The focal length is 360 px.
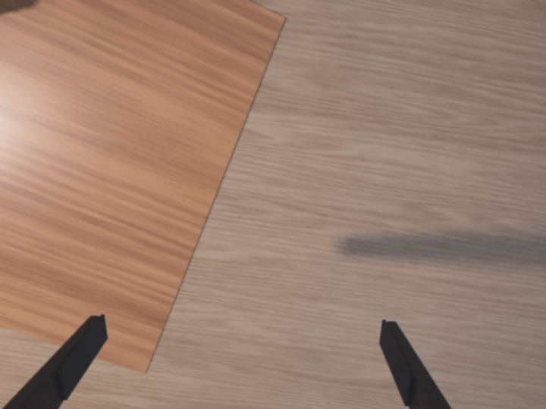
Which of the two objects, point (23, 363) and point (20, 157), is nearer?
point (20, 157)

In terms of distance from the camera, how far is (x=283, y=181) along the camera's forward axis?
202 millimetres

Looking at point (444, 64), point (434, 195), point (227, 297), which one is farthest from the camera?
point (227, 297)

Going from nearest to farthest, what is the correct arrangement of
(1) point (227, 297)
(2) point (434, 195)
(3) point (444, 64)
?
1. (3) point (444, 64)
2. (2) point (434, 195)
3. (1) point (227, 297)

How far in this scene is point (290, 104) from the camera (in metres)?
0.19

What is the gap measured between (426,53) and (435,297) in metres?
0.14

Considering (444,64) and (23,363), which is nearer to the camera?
(444,64)

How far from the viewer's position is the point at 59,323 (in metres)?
0.23

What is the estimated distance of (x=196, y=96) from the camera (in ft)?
0.61

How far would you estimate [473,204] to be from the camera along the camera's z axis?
8.10 inches

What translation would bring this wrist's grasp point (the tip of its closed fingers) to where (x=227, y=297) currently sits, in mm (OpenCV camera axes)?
(-17, 10, 87)

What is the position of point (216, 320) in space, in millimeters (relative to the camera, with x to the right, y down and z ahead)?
(-37, 75, 232)

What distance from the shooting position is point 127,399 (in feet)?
0.83

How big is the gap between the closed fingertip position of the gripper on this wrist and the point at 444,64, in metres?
0.16

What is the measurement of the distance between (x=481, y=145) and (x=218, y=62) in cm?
14.8

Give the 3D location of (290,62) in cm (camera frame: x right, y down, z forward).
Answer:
(0.9, -7.2, 18.2)

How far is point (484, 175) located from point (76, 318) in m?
0.26

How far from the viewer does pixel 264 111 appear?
0.19m

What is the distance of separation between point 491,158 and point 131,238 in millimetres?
210

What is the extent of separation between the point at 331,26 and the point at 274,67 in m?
0.03

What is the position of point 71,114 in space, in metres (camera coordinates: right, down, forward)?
(-0.107, -0.048, 0.190)

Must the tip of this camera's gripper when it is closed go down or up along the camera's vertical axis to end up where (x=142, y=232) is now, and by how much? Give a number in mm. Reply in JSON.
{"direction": "up", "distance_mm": 32}

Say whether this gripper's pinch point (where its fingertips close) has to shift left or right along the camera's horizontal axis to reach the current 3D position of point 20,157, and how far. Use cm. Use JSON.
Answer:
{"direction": "left", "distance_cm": 12.9}

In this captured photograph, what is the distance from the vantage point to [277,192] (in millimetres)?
204

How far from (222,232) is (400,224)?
10.5cm

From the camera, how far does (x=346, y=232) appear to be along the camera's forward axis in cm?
21.2
